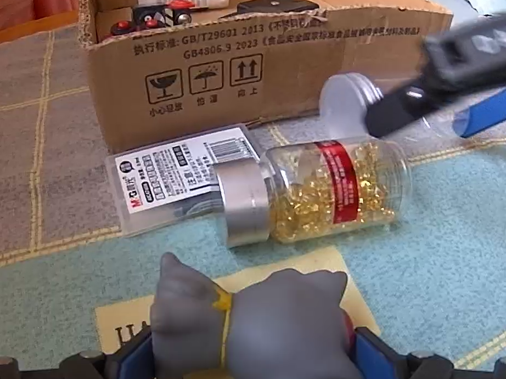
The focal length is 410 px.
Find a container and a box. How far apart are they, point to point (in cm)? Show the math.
Container: pixel (317, 188), depth: about 17.7 cm
Box: pixel (211, 72), depth: about 21.4 cm
Difference across the image: about 8.8 cm
Depth difference = 21.4 - 17.7 = 3.7 cm
Total distance = sqrt(difference across the image^2 + depth difference^2) = sqrt(8.8^2 + 3.7^2) = 9.5 cm
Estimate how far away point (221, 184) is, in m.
0.171
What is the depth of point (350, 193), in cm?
18.0
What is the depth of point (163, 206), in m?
0.202
